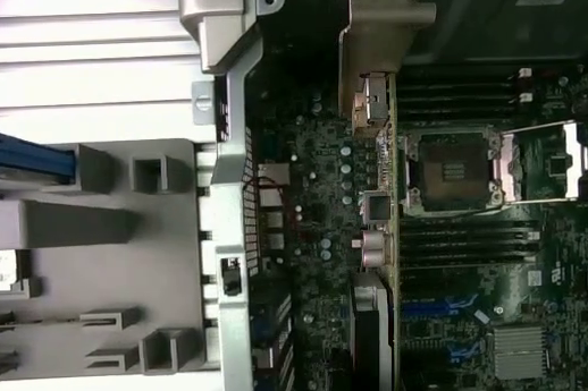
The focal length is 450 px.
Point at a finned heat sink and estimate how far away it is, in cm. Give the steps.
Position in the image: (517, 350)
Edge pixels: (517, 326), (519, 379)
Apparent span = √((519 - 517)² + (379 - 326)²) = 53 px
Actual span ≈ 4.7 cm
Distance from the camera = focal length × actual span / apparent span = 450 × 4.7 / 53 = 39.9 cm
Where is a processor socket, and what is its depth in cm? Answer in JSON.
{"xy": [454, 168], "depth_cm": 38.2}
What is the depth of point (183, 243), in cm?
39.9
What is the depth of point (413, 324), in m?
0.39
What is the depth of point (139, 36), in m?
0.40
